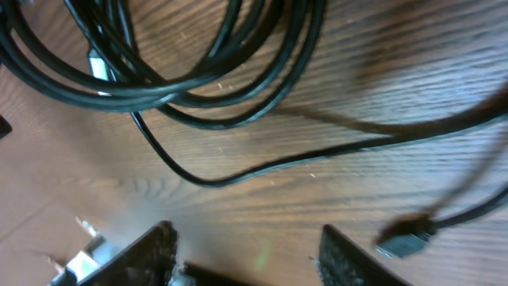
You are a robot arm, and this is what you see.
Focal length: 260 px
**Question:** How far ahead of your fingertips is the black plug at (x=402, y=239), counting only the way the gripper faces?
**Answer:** Close to 38 mm.

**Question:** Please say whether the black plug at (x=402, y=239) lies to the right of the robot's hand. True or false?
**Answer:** True

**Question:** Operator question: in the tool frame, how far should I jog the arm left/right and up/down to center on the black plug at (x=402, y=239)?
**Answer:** It's 86 mm right and 40 mm down in the gripper's frame.

